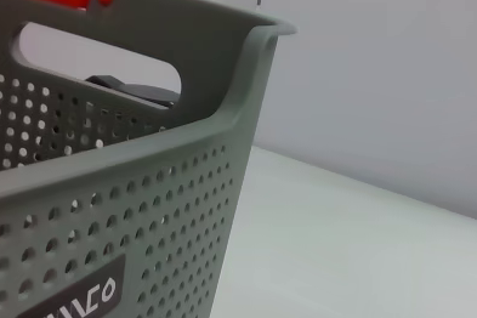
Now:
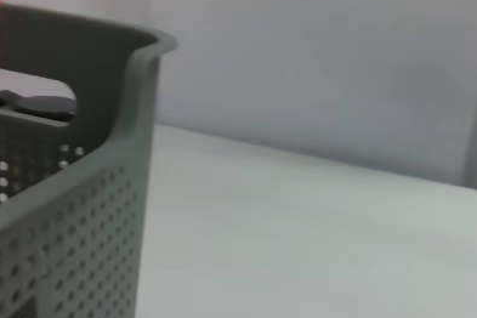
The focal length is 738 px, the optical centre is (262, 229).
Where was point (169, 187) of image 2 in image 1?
[250, 201]
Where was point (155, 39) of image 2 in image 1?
[274, 23]
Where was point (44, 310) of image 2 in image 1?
[131, 272]
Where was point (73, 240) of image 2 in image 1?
[168, 208]
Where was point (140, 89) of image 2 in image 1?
[256, 63]
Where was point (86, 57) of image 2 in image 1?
[199, 40]
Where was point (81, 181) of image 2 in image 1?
[188, 142]
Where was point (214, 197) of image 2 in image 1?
[294, 216]
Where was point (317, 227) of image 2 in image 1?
[399, 259]
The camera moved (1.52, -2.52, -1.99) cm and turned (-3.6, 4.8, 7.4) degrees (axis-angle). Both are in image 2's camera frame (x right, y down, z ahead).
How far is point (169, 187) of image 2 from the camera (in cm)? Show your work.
Same point in image 1: (250, 201)
Lens distortion: small
Without the rotation = (250, 201) rotated by (3.6, -4.8, -7.4) degrees = (181, 160)
Disparity in y = 160 - 187 = -27 px
Pixels from centre = 160 - 229 = -69 px
Depth = (focal length × move down - pixels from centre × move ahead) / disparity = (738 × (-2.52) - (-69) × (-1.99)) / (-27) = (-1859.76 - 137.31) / (-27) = -1997.07 / (-27) = 74.0 cm
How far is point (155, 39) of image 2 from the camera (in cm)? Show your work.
Same point in image 1: (274, 23)
Lens distortion: small
Without the rotation = (274, 23) rotated by (3.6, -4.8, -7.4) degrees = (182, -24)
Disparity in y = -24 - 39 = -63 px
Pixels from centre = -24 - 229 = -253 px
Depth = (focal length × move down - pixels from centre × move ahead) / disparity = (738 × (-2.52) - (-253) × (-1.99)) / (-63) = (-1859.76 - 503.47) / (-63) = -2363.23 / (-63) = 37.5 cm
